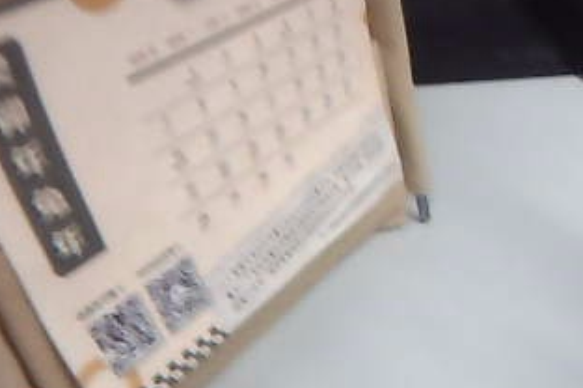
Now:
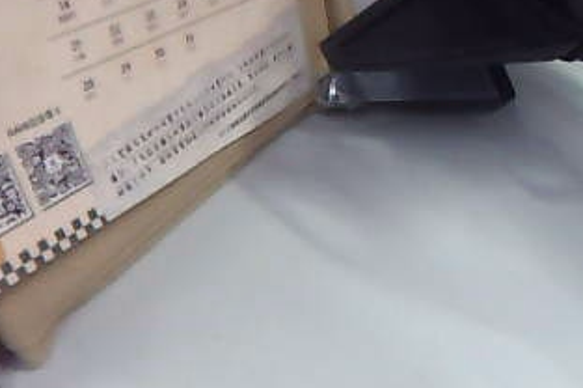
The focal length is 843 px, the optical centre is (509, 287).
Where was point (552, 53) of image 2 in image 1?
moved
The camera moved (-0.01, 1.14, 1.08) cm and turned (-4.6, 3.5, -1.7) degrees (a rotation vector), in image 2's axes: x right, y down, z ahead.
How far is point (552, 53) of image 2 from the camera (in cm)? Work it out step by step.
Match in image 1: it moved, so can't triangulate
Estimated depth ≈ 29.2 cm
